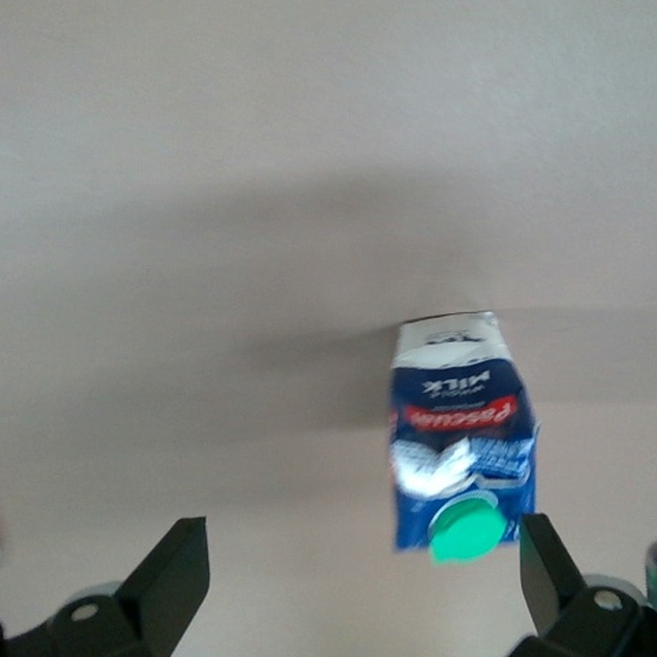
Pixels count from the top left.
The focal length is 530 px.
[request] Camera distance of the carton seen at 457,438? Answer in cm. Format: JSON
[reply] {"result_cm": 23.9}
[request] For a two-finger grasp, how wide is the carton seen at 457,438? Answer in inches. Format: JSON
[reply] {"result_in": 2.6}
